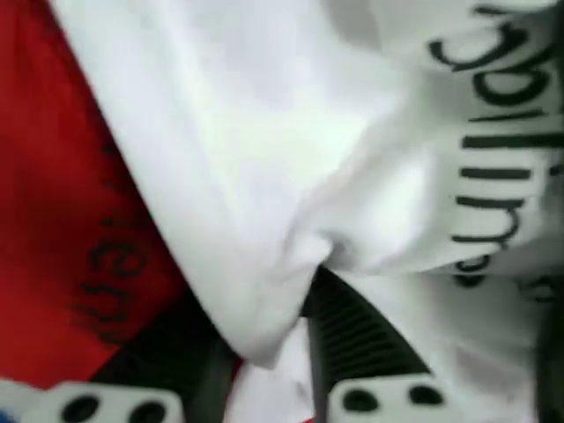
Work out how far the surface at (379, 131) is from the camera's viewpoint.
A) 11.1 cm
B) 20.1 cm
A
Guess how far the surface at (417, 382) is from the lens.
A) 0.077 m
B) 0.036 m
A
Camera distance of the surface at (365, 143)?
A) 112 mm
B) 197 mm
A
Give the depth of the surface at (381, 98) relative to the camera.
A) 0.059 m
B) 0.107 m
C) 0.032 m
B
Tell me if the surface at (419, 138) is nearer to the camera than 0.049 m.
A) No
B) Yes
A
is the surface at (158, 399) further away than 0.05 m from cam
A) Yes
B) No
A
